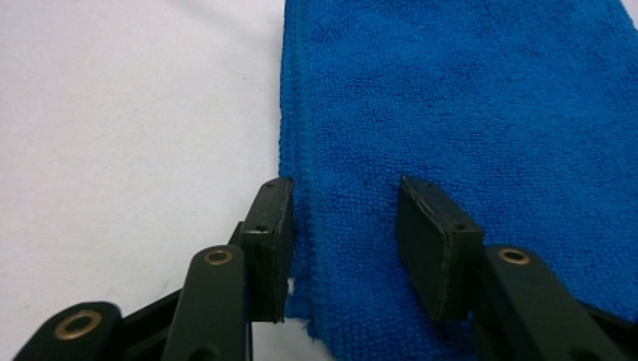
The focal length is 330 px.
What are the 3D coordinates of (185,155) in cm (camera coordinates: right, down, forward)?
(-5.2, -1.0, 12.9)

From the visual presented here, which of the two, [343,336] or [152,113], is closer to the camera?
[343,336]

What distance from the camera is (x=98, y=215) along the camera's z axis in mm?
116

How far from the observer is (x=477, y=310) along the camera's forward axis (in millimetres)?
68

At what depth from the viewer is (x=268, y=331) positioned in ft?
0.319

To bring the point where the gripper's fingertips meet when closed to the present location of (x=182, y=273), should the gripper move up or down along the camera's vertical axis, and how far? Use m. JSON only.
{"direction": "down", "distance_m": 0.025}

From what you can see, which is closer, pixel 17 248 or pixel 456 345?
pixel 456 345

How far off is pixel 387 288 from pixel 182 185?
82 millimetres

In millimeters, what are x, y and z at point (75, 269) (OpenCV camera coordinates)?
(-81, 30, 108)

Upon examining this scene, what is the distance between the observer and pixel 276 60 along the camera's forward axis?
0.151m

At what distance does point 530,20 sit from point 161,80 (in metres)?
0.183

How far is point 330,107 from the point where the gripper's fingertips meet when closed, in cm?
3.7

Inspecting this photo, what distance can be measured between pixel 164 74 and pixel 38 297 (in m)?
0.097

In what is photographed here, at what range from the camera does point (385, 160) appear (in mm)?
108

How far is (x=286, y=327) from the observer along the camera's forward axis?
0.089 metres

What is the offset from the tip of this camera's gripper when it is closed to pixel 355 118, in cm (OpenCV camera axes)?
(0.5, -2.9, 0.8)

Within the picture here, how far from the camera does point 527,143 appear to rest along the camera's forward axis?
0.386 ft

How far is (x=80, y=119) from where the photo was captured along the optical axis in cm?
13.4

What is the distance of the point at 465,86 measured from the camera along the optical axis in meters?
0.136

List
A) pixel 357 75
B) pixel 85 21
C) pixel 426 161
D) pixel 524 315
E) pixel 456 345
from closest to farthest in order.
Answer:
pixel 524 315 → pixel 456 345 → pixel 426 161 → pixel 357 75 → pixel 85 21

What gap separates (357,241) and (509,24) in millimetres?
146

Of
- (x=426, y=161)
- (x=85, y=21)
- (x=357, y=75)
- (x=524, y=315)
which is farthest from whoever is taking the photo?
(x=85, y=21)

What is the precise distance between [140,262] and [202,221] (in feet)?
0.078

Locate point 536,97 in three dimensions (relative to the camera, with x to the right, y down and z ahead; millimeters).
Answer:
(91, -35, 135)

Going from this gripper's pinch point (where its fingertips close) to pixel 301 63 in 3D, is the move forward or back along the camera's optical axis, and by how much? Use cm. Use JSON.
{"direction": "forward", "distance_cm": 2.2}

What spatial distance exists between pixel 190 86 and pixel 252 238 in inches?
4.00

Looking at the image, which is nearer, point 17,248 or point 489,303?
point 489,303
